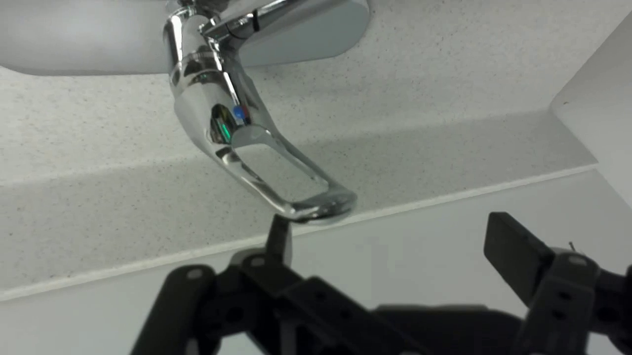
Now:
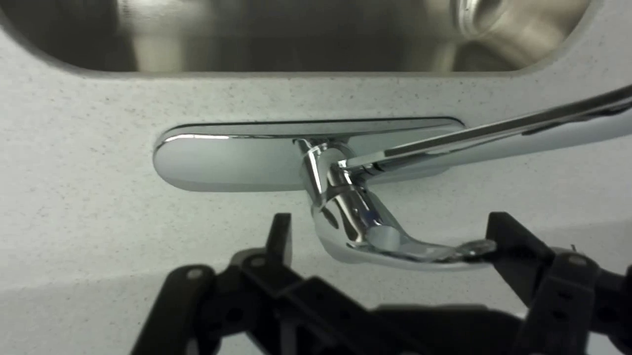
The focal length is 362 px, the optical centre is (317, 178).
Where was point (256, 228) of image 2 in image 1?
[141, 126]
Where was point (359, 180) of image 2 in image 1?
[228, 49]
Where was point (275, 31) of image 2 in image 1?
out of view
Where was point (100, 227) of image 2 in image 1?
out of view
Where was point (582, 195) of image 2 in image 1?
[497, 82]
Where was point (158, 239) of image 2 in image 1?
[19, 141]
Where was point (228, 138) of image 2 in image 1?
out of view
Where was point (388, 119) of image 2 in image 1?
out of view
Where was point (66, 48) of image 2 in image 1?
out of view
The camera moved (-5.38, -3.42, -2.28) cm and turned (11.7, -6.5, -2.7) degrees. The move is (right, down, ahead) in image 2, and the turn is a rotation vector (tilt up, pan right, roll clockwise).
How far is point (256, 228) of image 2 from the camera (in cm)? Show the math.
Same point in image 1: (141, 126)
Lens distortion: small
Without the rotation = (141, 126) rotated by (-11.7, 6.5, 2.7) degrees = (192, 194)
Shift in x = 192 - 256 = -64 px
Pixels from centre = 192 - 317 = -125 px
Depth = (focal length × move right - pixels from centre × move ahead) / shift = (362 × (-5.38) - (-125) × (-2.28)) / (-64) = (-1947.56 - 285) / (-64) = -2232.56 / (-64) = 34.9 cm
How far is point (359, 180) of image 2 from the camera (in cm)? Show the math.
Same point in image 1: (228, 49)
Lens distortion: small
Without the rotation = (228, 49) rotated by (-11.7, 6.5, 2.7) degrees = (278, 127)
Shift in x = 278 - 359 = -81 px
Pixels from centre = 278 - 317 = -39 px
Depth = (focal length × move right - pixels from centre × move ahead) / shift = (362 × (-5.38) - (-39) × (-2.28)) / (-81) = (-1947.56 - 88.92) / (-81) = -2036.48 / (-81) = 25.1 cm
